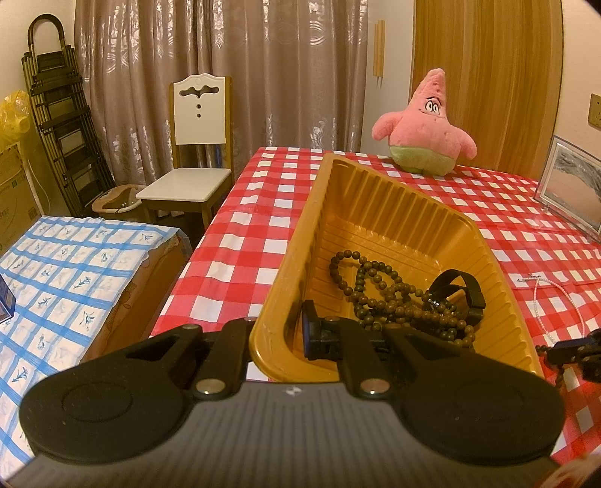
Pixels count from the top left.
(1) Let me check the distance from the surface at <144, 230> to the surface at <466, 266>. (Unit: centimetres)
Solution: about 91.3 cm
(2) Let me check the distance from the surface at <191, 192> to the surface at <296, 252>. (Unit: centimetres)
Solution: about 122.8 cm
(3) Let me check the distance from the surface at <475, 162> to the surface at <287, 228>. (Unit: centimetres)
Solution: about 60.0 cm
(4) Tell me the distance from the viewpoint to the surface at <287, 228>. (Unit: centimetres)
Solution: about 37.8 cm
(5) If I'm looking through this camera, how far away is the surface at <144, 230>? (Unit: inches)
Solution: about 33.6 in
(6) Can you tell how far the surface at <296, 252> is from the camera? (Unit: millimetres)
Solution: about 157 mm
